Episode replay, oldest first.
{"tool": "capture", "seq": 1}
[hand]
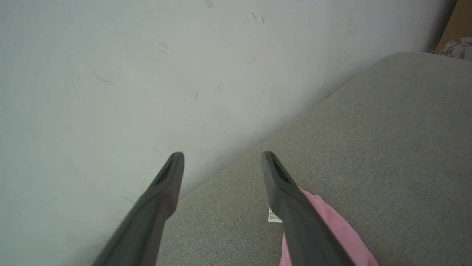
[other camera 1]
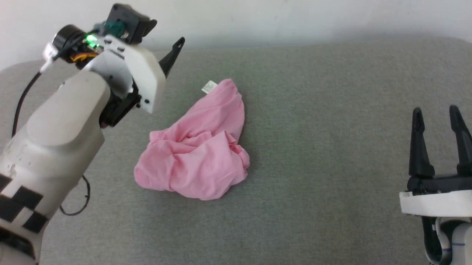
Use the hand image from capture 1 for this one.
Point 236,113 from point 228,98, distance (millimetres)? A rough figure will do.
Around 50 millimeters.
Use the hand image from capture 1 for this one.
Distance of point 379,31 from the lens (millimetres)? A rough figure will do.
Around 546 millimeters.
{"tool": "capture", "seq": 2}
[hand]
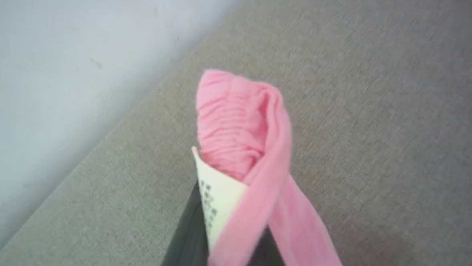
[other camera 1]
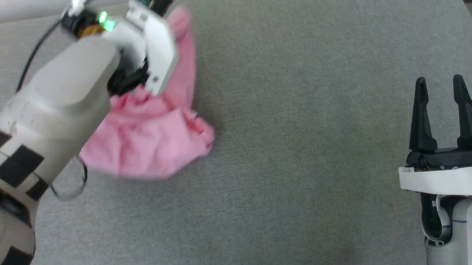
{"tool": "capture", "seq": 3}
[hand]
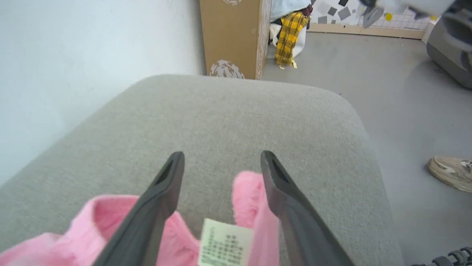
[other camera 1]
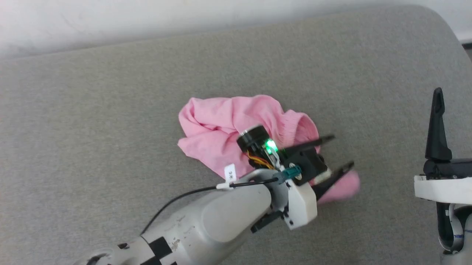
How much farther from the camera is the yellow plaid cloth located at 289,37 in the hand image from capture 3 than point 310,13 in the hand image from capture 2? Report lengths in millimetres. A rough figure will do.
1098 millimeters.
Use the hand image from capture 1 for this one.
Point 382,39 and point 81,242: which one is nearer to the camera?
Point 81,242.
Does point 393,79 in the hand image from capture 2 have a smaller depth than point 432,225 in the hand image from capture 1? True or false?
True.
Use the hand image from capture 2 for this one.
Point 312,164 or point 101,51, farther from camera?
Point 101,51.
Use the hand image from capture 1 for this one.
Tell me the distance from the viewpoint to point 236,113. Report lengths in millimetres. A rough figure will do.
Around 467 millimeters.
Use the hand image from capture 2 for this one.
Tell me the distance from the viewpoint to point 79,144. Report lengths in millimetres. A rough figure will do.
Around 330 millimeters.
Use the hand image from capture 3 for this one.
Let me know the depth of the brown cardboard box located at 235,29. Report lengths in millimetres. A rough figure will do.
Around 874 millimeters.
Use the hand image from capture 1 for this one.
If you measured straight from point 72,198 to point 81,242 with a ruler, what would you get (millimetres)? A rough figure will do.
Around 160 millimeters.
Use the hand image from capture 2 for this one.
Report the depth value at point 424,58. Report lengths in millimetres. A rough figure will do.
Around 215 millimeters.
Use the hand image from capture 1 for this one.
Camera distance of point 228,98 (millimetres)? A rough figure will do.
Around 432 millimeters.
